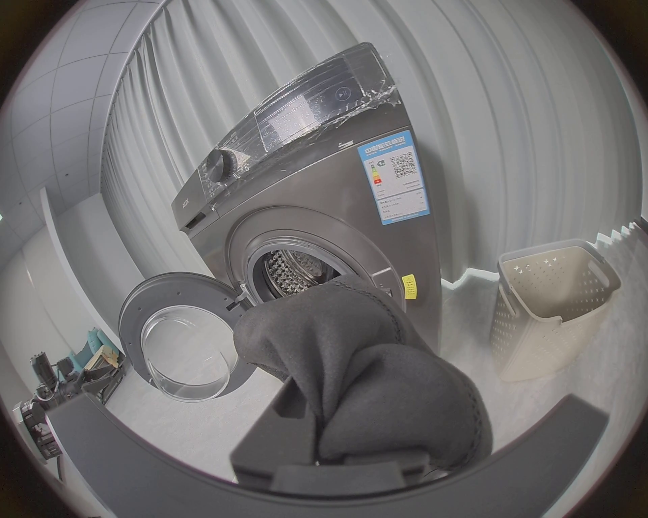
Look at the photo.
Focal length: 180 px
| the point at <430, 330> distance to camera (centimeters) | 32.4 |
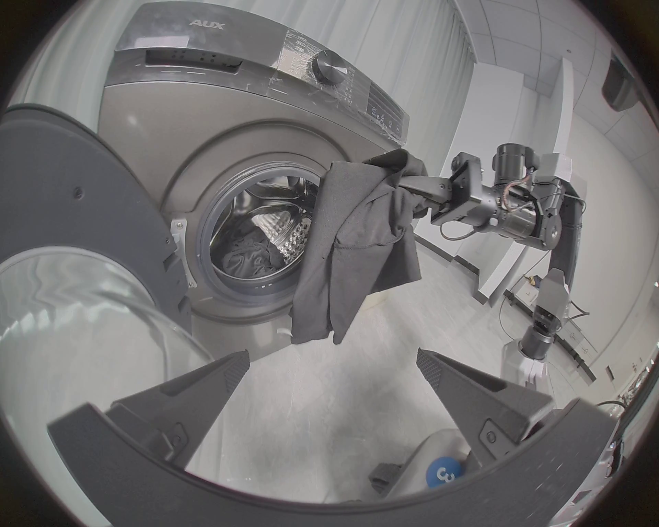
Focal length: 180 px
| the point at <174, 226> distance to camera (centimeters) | 21.0 |
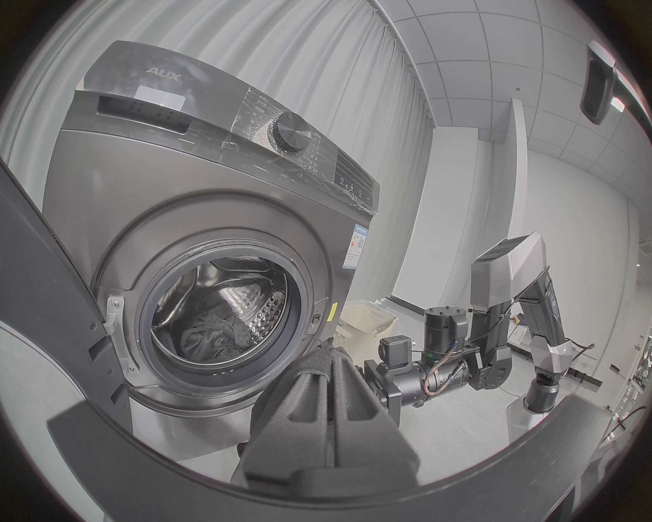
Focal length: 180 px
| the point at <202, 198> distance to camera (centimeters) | 18.6 |
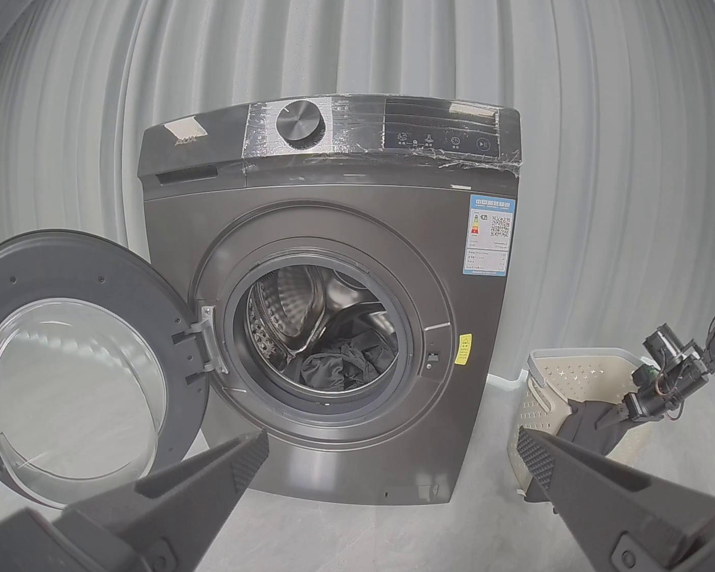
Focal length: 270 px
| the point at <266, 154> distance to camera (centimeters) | 33.2 |
